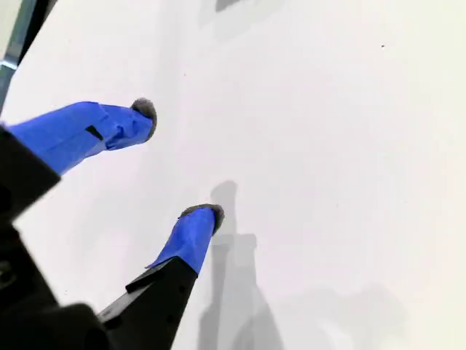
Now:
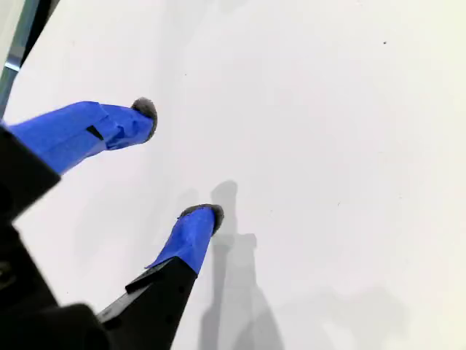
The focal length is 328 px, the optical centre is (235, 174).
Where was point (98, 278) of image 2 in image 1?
[97, 278]
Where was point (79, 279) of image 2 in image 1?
[78, 279]
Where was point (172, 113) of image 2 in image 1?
[171, 112]
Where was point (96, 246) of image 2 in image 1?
[95, 246]
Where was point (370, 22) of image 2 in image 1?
[370, 22]
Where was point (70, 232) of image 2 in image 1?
[69, 232]
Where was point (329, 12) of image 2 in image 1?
[329, 12]
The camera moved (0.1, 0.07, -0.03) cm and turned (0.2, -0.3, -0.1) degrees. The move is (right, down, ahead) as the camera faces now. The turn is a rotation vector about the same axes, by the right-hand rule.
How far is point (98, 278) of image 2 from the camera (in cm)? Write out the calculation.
In image 1: (97, 278)
Lens distortion: small
Without the rotation = (97, 278) rotated by (-0.2, 0.3, 0.1) degrees = (99, 279)
Parallax in x = 99 - 98 = 1 px, too small to triangulate
Depth: about 25.2 cm
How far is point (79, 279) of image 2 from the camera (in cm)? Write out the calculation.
In image 1: (78, 279)
Lens distortion: small
Without the rotation = (78, 279) rotated by (-0.2, 0.3, 0.1) degrees = (80, 280)
Parallax in x = 80 - 79 = 1 px, too small to triangulate
Depth: about 27.3 cm
